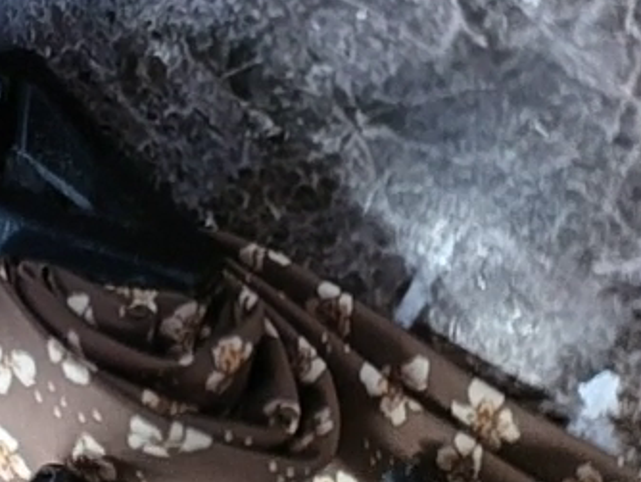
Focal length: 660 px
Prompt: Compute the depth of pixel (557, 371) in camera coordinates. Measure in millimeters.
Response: Maybe 91 millimeters.

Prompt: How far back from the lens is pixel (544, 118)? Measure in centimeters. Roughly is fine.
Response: The camera is 8 centimeters from pixel (544, 118).

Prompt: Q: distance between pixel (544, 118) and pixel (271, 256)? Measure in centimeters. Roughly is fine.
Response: Roughly 5 centimeters in a straight line.

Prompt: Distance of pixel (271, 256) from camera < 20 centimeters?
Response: Yep.

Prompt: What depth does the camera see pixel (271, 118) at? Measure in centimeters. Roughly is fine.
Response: I'd estimate 11 centimeters.

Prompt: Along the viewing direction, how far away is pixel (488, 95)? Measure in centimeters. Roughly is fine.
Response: Roughly 9 centimeters.

